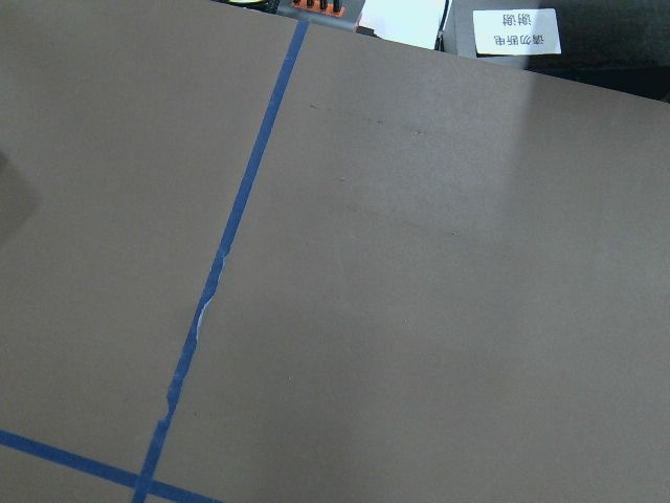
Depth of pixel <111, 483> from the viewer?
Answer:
35.5 cm
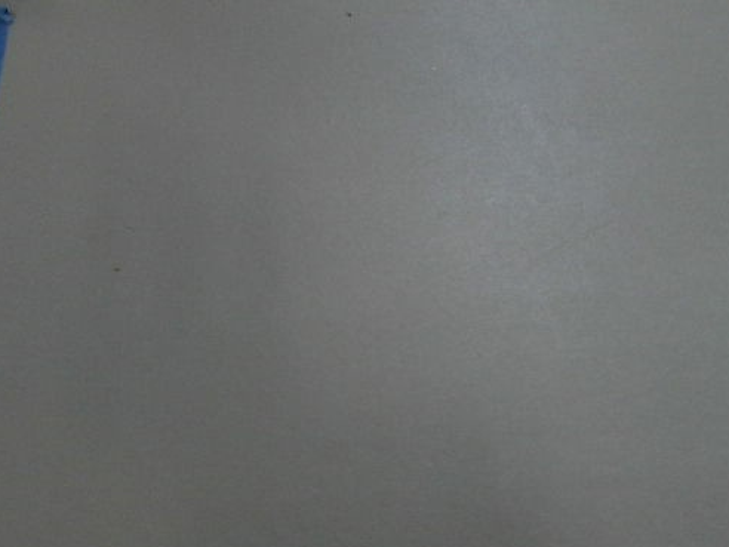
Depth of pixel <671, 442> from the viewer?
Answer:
26.8 cm
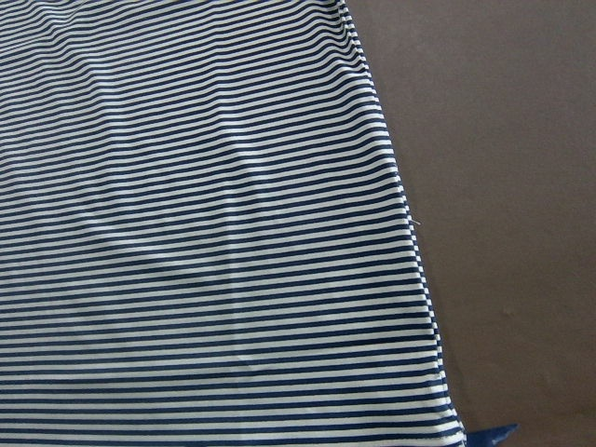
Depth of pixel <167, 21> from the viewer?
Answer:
34.4 cm
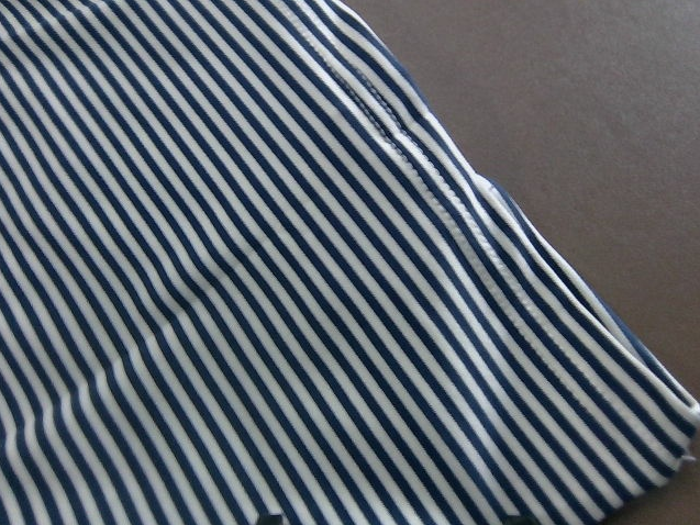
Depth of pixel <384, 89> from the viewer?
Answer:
18.9 cm
